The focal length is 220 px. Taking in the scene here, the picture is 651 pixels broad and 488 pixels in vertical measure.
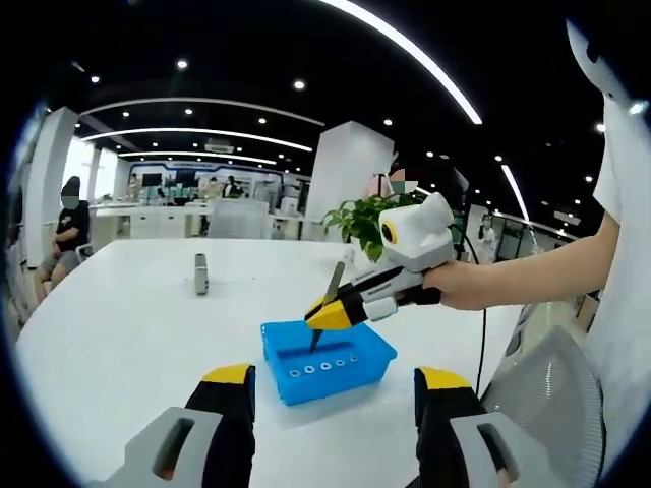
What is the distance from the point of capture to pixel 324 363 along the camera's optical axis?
0.303 metres

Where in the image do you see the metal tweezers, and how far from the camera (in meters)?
[335,281], 0.234 meters

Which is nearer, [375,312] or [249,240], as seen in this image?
[375,312]

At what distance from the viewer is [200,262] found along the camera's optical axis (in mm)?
434

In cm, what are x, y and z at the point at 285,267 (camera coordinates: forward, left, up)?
(72.6, 18.0, -1.3)

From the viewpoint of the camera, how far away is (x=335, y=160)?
121.90 inches

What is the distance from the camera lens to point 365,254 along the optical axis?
835 mm

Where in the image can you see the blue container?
(315,391)

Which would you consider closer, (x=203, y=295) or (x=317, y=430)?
(x=317, y=430)

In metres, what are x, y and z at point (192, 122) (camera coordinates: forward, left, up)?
(3.028, 3.086, 3.022)

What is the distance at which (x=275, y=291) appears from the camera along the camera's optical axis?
0.535 meters

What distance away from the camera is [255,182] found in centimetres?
474.0

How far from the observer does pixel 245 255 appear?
2.546 ft

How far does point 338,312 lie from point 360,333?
152mm

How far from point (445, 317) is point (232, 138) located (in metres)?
5.699

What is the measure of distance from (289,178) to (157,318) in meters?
5.241

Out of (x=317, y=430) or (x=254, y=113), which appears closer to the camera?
(x=317, y=430)

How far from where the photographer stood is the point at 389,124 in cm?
303.2

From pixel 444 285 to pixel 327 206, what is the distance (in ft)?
10.349
